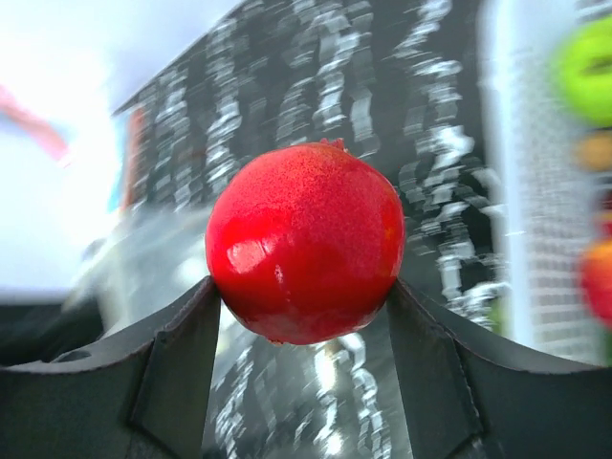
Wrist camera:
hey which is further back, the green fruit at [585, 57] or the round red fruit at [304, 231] green fruit
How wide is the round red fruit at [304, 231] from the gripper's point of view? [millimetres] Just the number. 68
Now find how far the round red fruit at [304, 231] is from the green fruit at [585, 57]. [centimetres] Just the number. 24.0
